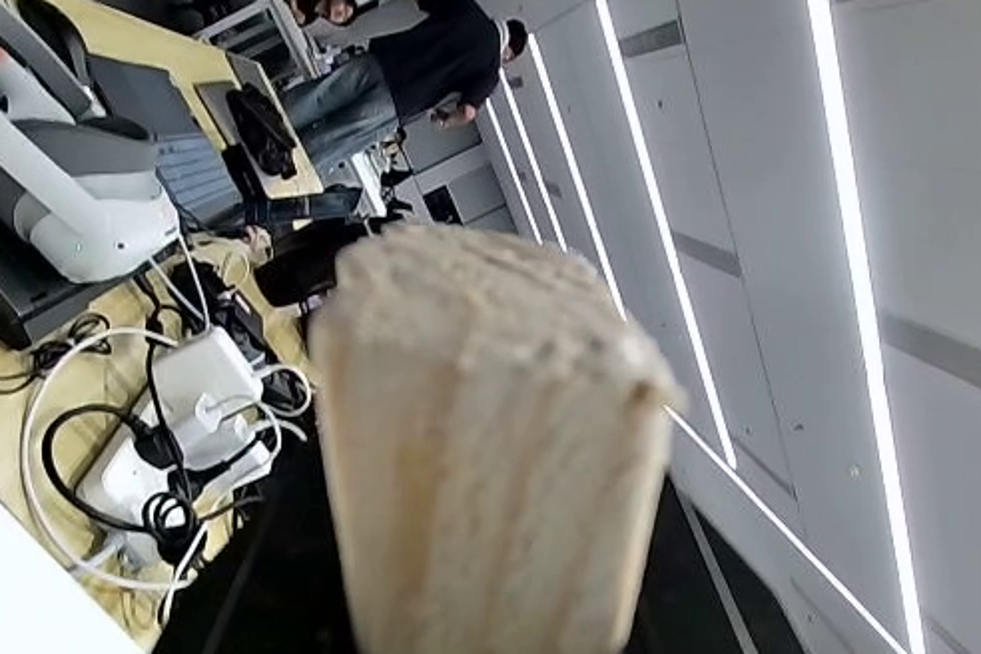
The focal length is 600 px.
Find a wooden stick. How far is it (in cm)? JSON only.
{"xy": [495, 425], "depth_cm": 5.1}
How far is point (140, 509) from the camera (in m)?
0.46
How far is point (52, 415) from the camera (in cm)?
45.4
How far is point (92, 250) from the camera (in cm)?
43.8
